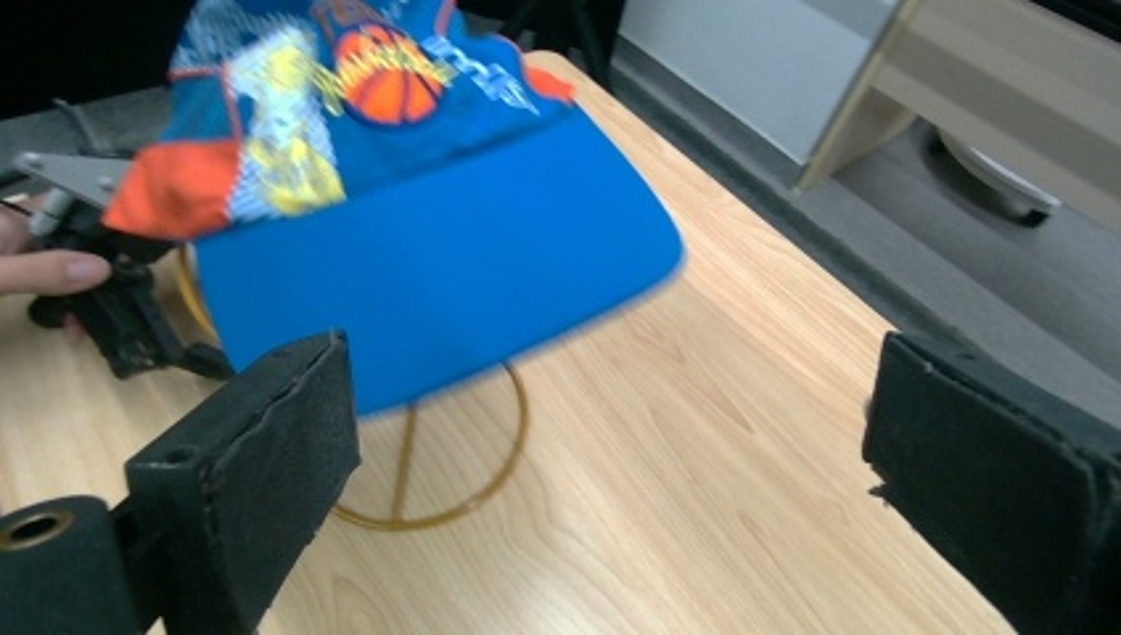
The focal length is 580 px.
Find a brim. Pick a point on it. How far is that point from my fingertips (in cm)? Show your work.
Where the fingertips would meet: at (604, 361), depth ≈ 11.2 cm
Brim: at (469, 260), depth ≈ 16.7 cm
Forward = object depth - fingertip depth = 16.7 - 11.2 = 5.5 cm
Right of the fingertips ≈ -3.5 cm
Down from the fingertips ≈ -2.5 cm
Distance = √(forward² + right² + down²) = √(5.5² + (-3.5)² + (-2.5)²) = 7.0 cm
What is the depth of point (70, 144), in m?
1.36
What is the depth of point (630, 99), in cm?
182.7
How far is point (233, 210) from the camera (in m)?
0.18
